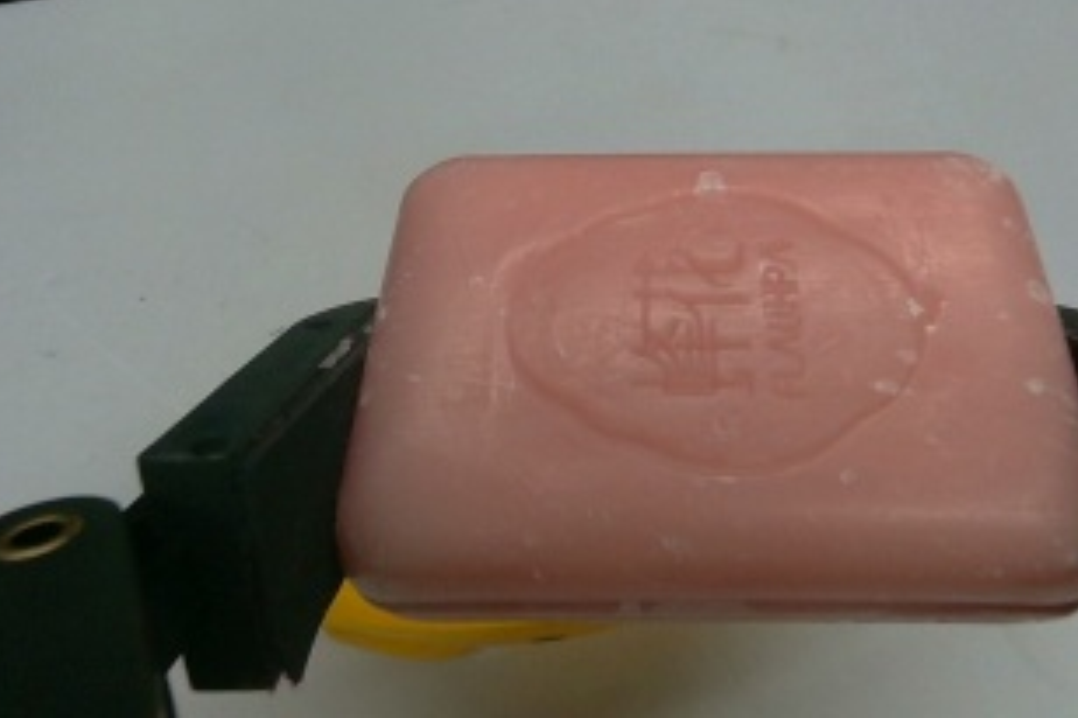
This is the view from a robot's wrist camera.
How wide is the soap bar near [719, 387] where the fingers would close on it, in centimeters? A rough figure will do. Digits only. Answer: 5
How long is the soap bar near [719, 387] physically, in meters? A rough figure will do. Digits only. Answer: 0.07
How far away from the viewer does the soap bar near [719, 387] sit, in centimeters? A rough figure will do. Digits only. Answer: 7
